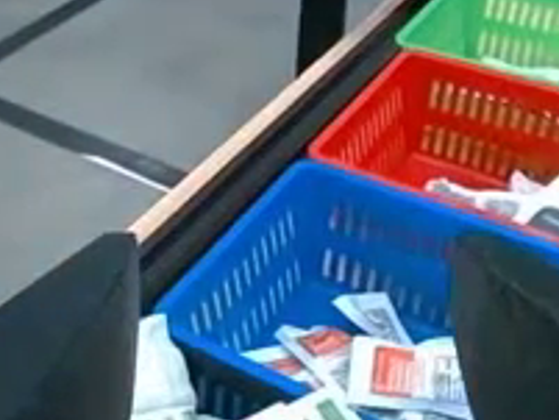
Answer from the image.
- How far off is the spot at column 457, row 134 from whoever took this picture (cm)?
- Roughly 46.9cm.
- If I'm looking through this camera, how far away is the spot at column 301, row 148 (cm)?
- Roughly 46.4cm.
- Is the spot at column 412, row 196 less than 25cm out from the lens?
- Nope.
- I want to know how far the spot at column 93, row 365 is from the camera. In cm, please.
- Roughly 8.1cm.
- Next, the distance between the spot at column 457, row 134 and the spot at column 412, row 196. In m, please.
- Roughly 0.113m.
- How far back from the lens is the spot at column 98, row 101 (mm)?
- Roughly 2101mm.
